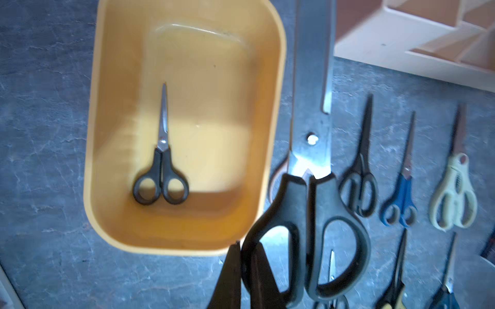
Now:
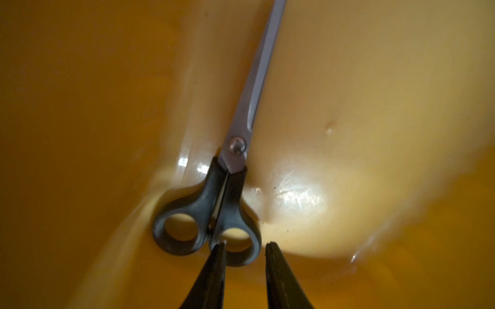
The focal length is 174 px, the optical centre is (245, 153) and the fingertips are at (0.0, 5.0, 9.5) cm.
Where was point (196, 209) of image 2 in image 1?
[152, 174]
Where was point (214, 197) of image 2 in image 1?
[159, 165]
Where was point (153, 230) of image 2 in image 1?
[133, 193]
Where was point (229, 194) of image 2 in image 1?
[165, 162]
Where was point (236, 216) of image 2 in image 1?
[172, 172]
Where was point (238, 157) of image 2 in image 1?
[164, 143]
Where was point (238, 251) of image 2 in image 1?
[178, 198]
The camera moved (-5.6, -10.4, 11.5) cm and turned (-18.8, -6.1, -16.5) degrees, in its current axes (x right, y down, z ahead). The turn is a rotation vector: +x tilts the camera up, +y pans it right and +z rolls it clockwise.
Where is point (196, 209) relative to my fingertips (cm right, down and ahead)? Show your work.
In image 1: (152, 174)
Lens distortion: small
With the camera's turn undone = (152, 174) rotated by (18.8, 6.1, 16.5) degrees = (178, 93)
Parallax in y = 93 − 209 = -116 px
Pixels from centre = 93 − 153 = -60 px
Depth = (focal length × move down − pixels from centre × move ahead) / parallax = (174 × (-10.4) − (-60) × 11.5) / (-116) = (-1809.6 − (-690)) / (-116) = -1119.6 / (-116) = 9.7 cm
Right of the camera ≈ -2.7 cm
Down from the camera ≈ 2.9 cm
Offset = (right, down, depth) − fingertips = (-2.7, 2.9, 9.7) − (0.0, 5.0, 9.5) = (-2.7, -2.1, 0.2) cm
Between the fingers? no
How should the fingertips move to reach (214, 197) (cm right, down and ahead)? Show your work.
In image 1: (159, 165)
Lens distortion: small
With the camera's turn undone = (159, 165) rotated by (18.8, 6.1, 16.5) degrees = (185, 85)
Parallax in y = 85 − 197 = -112 px
Pixels from centre = 85 − 153 = -68 px
Depth = (focal length × move down − pixels from centre × move ahead) / parallax = (174 × (-10.4) − (-68) × 11.5) / (-112) = (-1809.6 − (-782)) / (-112) = -1027.6 / (-112) = 9.2 cm
Right of the camera = (x − centre x) × depth / focal length = (214 − 245) × 9.2 / 174 = -1.6 cm
Down from the camera = (y − centre y) × depth / focal length = (197 − 153) × 9.2 / 174 = 2.3 cm
Offset = (right, down, depth) − fingertips = (-1.6, 2.3, 9.2) − (0.0, 5.0, 9.5) = (-1.6, -2.7, -0.3) cm
Between the fingers? no
